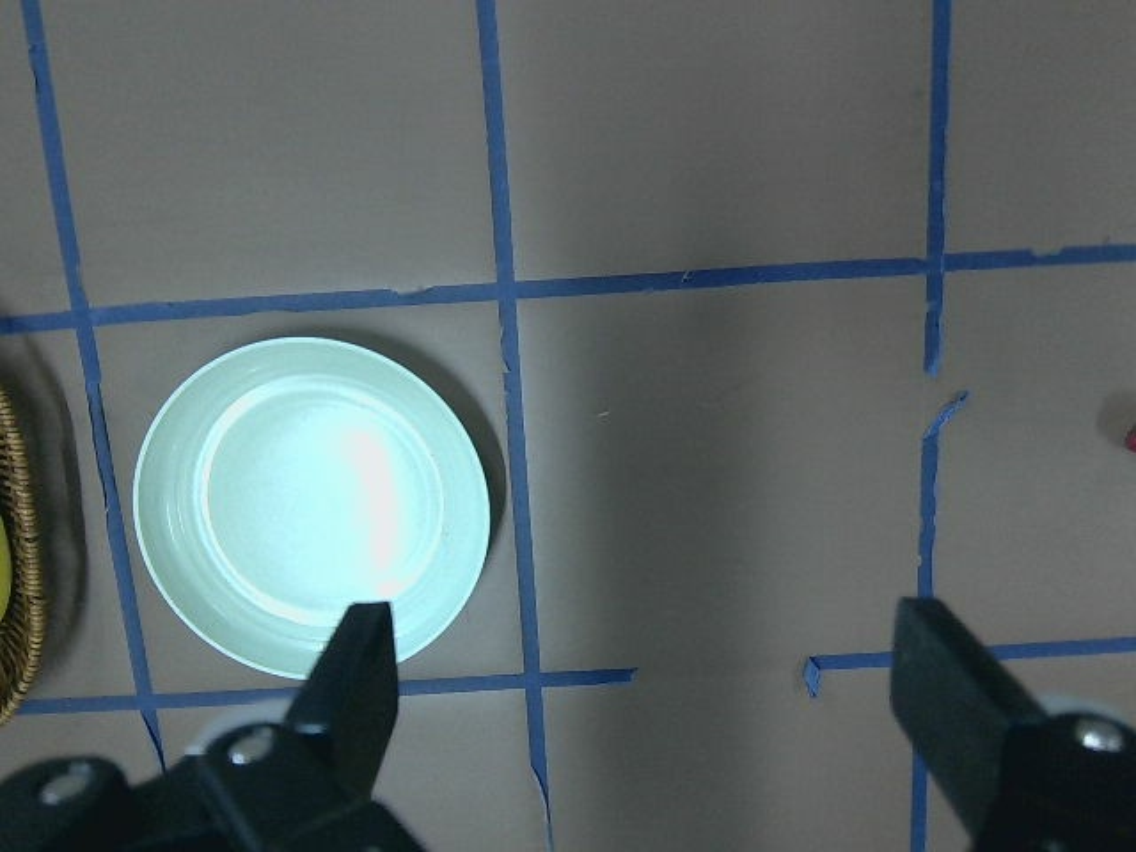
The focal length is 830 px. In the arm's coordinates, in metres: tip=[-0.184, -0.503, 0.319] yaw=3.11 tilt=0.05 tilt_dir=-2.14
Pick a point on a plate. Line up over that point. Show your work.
Plate: at (309, 483)
Spot straight below the gripper: (601, 398)
Error right in the picture ≈ -0.170 m
Error up in the picture ≈ -0.047 m
Picture right, in the arm's axes = (cos(yaw), sin(yaw)) = (cos(3.11), sin(3.11)) = (-1.000, 0.032)
Picture up, in the arm's axes = (-sin(yaw), cos(yaw)) = (-0.032, -1.000)
Move = error right · picture right + error up · picture up = -0.170 · (-1.000, 0.032) + (-0.047) · (-0.032, -1.000) = (0.172, 0.042) m
Goal = tip + move = (-0.184, -0.503) + (0.172, 0.042) = (-0.012, -0.461) m
Distance to move = √(0.172² + 0.042²) = 0.177 m
Lined up before moving (within 0.02 m)? 0.177 ≥ 0.02, so no
